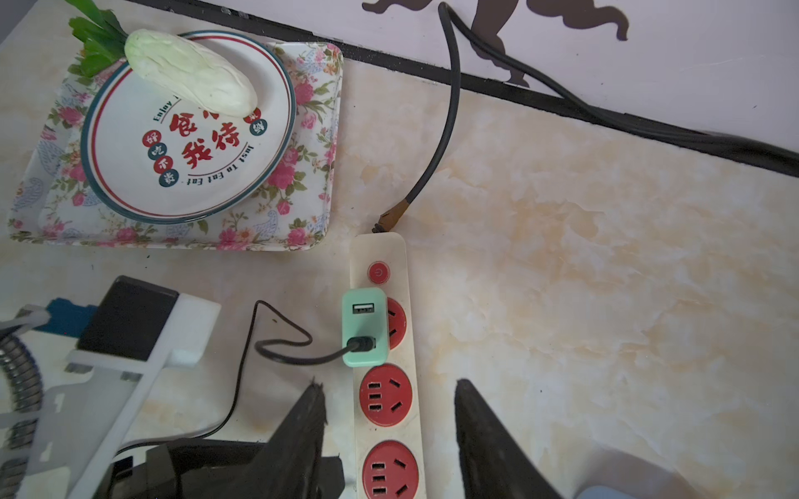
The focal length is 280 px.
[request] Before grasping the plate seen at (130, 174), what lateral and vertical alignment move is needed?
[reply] 247 mm to the left and 21 mm up, roughly.
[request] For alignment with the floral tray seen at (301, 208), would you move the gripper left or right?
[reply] It's left for the floral tray seen at (301, 208).
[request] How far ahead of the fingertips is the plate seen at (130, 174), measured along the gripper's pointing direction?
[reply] Something like 199 mm.
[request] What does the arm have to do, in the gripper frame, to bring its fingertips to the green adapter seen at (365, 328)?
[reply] Measured from the fingertips in the tool frame, the green adapter seen at (365, 328) lies 15 mm to the left, 26 mm down and 60 mm forward.
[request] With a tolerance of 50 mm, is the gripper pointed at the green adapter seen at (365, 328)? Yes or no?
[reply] yes
